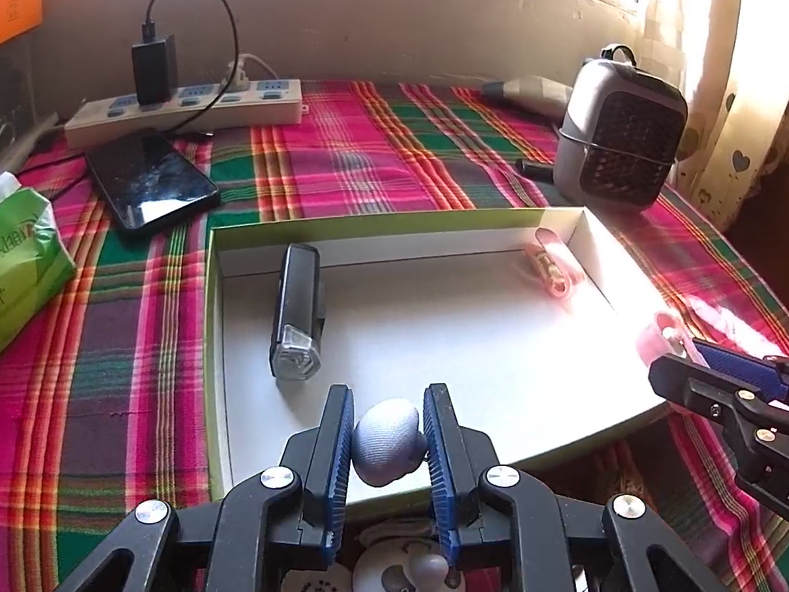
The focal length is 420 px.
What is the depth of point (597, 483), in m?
0.151
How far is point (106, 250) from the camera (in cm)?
22.8
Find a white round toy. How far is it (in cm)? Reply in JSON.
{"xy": [408, 588], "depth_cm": 11.0}
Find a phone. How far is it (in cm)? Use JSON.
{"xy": [152, 181], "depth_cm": 27.0}
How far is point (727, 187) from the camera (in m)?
0.689
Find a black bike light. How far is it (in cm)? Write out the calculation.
Pixel: (298, 312)
Edges: (275, 311), (322, 315)
Size in the image = √((322 - 275)² + (315 - 311)²) = 47 px
Real size ≈ 2.1 cm
Distance from the camera = focal length × real size / size in the image = 420 × 2.1 / 47 = 18.8 cm
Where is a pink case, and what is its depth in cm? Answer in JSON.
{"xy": [549, 265], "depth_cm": 24.9}
